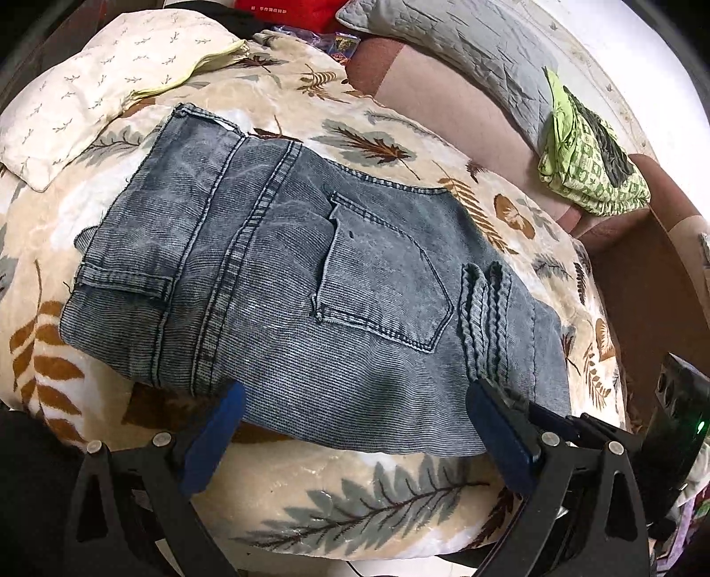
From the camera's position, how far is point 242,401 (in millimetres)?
98

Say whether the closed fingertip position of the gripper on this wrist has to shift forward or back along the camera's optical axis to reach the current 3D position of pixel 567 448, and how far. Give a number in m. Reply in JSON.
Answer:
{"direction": "back", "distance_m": 0.077}

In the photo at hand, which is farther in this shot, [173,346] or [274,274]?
[274,274]

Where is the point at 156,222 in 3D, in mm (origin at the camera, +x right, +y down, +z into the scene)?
(-116, -49, 124)

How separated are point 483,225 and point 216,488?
0.423 meters

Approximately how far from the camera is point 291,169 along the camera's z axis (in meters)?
0.179

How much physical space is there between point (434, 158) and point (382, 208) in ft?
0.852

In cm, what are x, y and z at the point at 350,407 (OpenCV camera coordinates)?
(-0.2, 5.1, 12.9)

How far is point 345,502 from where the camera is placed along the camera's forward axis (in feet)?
0.438

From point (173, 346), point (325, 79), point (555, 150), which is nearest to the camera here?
point (173, 346)

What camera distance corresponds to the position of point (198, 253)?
0.129 metres

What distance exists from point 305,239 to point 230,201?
0.057 metres

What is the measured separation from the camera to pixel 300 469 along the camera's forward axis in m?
0.132

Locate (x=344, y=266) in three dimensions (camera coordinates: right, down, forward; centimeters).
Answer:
(-0.6, -2.2, 15.9)

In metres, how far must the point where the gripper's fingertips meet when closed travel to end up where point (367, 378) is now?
0.015

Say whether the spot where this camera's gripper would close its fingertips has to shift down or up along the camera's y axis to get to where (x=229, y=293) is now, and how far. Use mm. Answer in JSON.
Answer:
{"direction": "up", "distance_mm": 41}

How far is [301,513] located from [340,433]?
64 mm

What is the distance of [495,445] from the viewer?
0.252 ft

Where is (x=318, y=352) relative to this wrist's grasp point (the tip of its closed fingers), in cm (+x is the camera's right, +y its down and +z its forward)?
(-1.7, -1.1, 0.3)

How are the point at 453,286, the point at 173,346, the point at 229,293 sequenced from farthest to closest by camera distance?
the point at 453,286 > the point at 229,293 > the point at 173,346

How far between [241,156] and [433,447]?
0.232 meters

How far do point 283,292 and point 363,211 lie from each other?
0.372 ft

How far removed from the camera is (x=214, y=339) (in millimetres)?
111

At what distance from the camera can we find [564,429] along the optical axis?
0.145 m

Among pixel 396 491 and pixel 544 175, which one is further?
pixel 544 175

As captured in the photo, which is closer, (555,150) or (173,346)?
(173,346)

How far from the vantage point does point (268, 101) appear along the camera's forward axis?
25.0 cm
